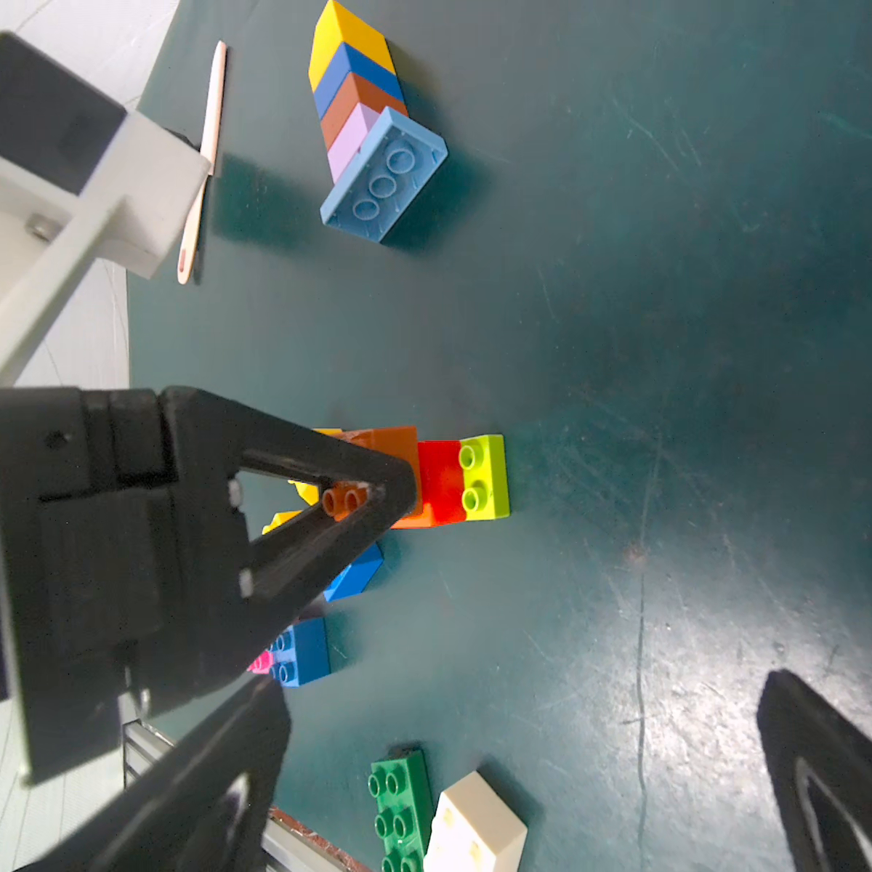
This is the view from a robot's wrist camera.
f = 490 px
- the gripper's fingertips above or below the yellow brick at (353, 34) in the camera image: below
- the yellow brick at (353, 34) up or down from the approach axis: up
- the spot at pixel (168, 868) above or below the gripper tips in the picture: below
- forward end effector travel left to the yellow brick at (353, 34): 24.7 cm
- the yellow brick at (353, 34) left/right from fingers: left: 8.3 cm
